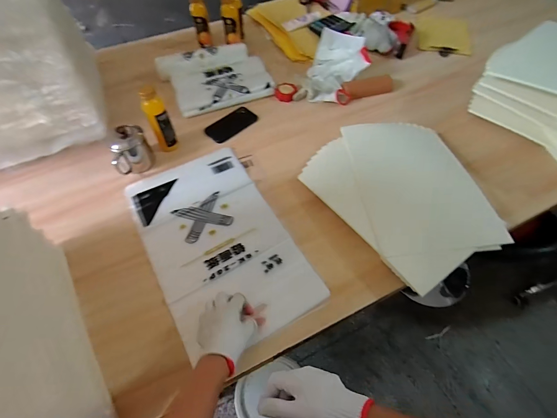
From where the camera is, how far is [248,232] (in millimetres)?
654

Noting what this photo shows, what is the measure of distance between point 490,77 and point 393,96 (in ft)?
0.78

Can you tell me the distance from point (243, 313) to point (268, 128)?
1.661 feet

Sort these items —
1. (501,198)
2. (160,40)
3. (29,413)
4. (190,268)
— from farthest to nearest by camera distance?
(160,40), (501,198), (190,268), (29,413)

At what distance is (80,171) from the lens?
73.0cm

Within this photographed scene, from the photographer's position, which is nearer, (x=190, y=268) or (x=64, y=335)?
(x=64, y=335)

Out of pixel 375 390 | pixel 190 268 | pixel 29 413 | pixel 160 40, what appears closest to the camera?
pixel 29 413

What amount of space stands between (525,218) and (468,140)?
0.24m

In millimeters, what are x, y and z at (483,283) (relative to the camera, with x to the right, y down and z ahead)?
(940, 340, 1356)

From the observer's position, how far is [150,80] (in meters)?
0.91

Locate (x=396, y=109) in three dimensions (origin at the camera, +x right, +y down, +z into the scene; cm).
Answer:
(34.7, -29.3, 87.3)

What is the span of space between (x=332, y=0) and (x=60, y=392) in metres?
1.37

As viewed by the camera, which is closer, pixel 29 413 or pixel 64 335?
pixel 29 413

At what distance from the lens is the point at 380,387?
1.20 metres

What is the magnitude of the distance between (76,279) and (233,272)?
1.013ft

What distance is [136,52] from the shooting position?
1019 mm

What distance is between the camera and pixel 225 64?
928 mm

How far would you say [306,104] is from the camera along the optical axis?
88.5 centimetres

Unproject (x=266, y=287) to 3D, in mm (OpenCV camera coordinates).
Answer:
(-23, 157, 593)

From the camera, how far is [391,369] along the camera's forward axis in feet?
4.01

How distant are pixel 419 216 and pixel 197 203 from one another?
0.49 m

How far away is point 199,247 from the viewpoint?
64.1cm
